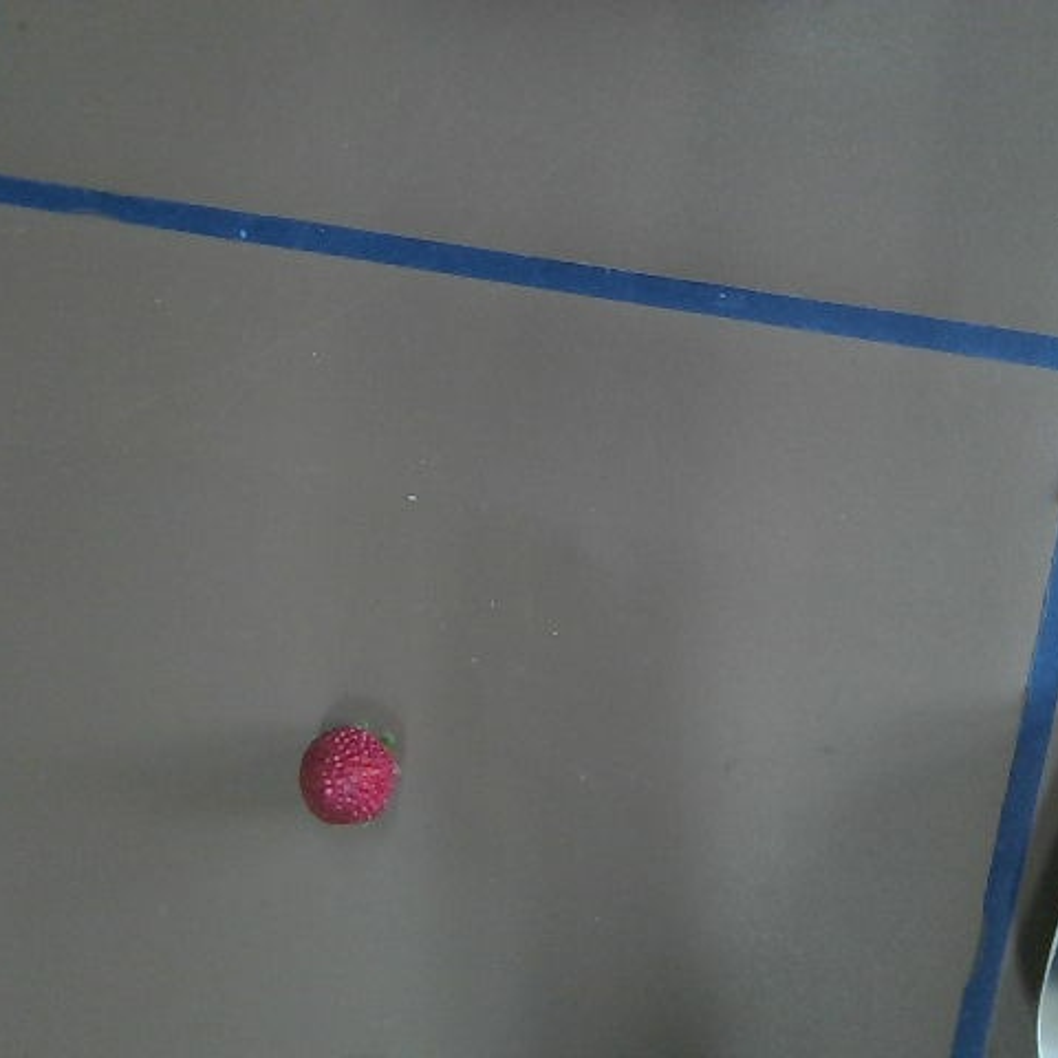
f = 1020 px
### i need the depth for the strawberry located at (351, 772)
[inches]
roughly 12.9 in

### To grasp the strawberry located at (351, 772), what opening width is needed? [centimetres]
roughly 3.1 cm

